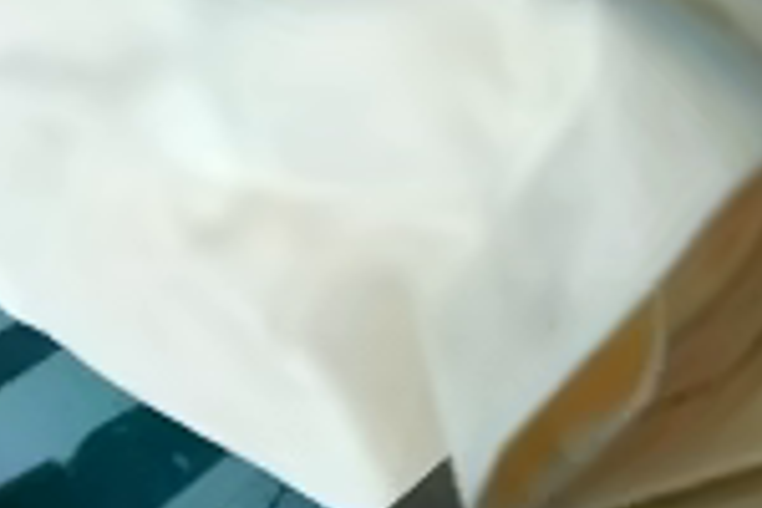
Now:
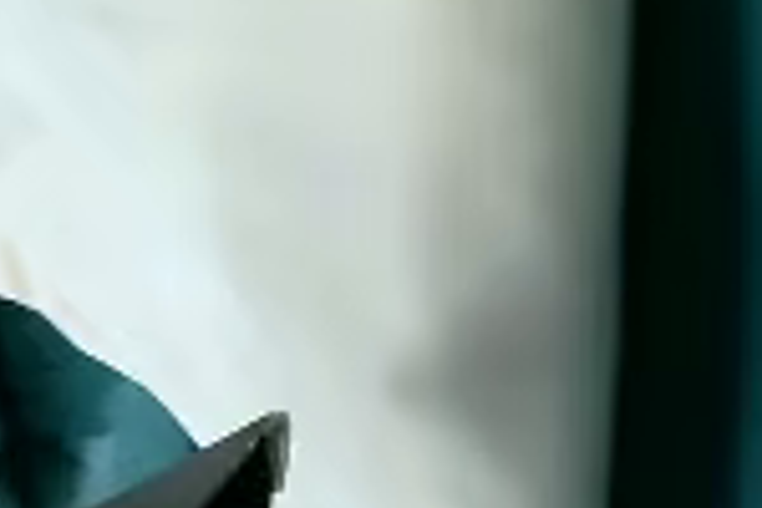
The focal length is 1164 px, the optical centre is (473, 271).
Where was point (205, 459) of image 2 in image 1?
on the gripper
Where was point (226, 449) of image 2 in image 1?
on the gripper
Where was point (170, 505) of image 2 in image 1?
on the gripper
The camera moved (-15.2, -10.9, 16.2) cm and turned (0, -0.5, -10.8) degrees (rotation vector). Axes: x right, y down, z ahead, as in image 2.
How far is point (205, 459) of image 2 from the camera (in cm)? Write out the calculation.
Same point in image 1: it moves with the camera, so can't triangulate
Depth by eye ≈ 14.5 cm
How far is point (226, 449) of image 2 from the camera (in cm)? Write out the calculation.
Same point in image 1: it moves with the camera, so can't triangulate
Depth by eye ≈ 14.9 cm
